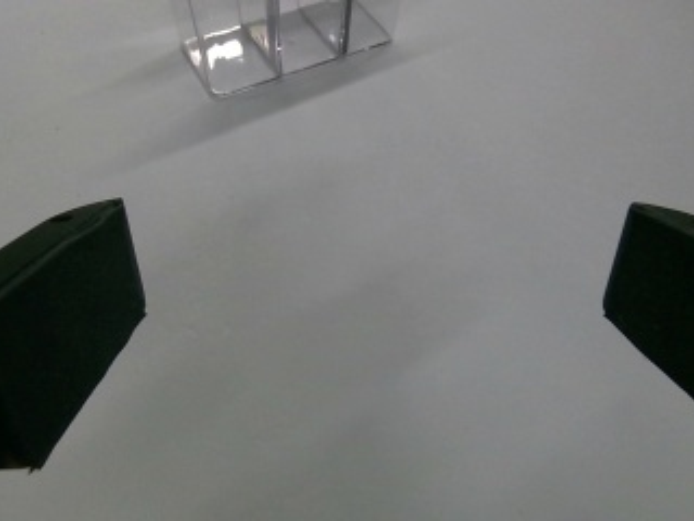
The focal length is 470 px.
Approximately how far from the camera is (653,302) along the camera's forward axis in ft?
0.260

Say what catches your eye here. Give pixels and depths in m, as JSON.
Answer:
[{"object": "holder", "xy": [283, 37], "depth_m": 0.261}]

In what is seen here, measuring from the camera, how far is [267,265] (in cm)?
21.9

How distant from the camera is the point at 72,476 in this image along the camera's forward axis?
17.1cm

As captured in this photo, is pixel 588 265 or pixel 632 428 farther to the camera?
pixel 588 265

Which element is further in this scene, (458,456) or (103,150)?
(103,150)

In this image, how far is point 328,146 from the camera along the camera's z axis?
259 mm

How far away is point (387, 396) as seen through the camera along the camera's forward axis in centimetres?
19.3

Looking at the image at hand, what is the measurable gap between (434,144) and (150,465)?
0.682ft

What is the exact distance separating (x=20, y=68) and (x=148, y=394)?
0.219 metres

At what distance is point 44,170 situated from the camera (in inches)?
9.42

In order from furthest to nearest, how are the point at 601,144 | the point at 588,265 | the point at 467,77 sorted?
the point at 467,77 > the point at 601,144 > the point at 588,265

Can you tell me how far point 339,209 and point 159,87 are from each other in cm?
13.5

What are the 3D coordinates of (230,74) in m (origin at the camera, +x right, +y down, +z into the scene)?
(-0.069, -0.110, 0.279)

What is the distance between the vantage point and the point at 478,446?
0.185 m

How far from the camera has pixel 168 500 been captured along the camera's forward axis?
169mm

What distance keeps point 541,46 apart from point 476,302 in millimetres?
205

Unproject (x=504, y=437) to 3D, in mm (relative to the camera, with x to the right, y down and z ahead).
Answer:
(63, 71, 187)
